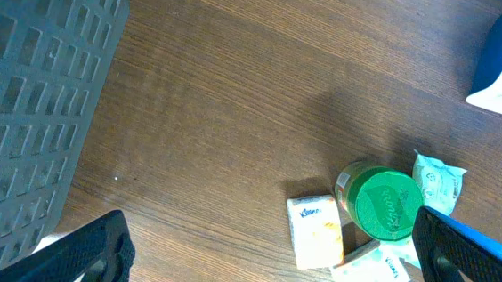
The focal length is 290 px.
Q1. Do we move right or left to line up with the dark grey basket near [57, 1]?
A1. left

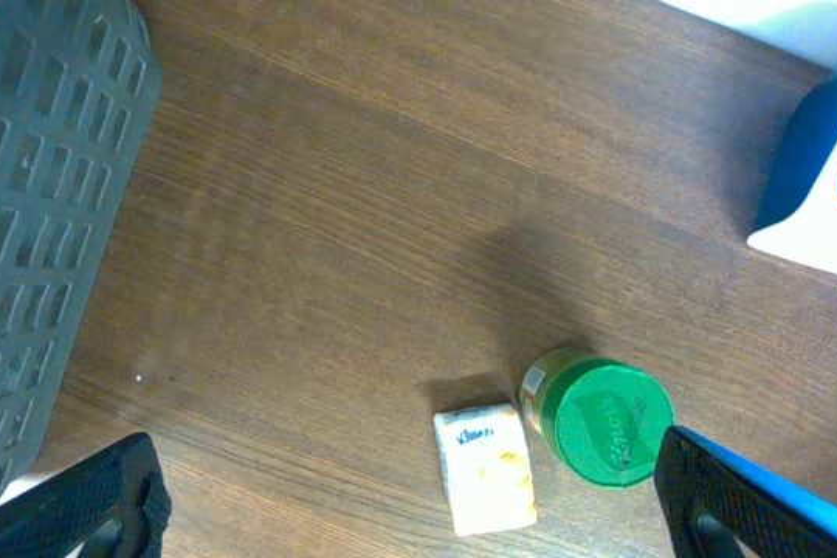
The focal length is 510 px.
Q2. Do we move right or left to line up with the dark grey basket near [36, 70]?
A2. left

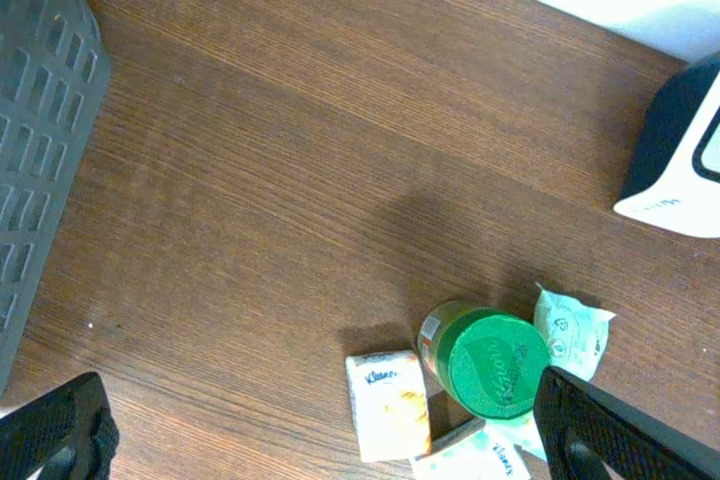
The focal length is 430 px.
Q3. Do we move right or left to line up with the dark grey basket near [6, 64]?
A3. left

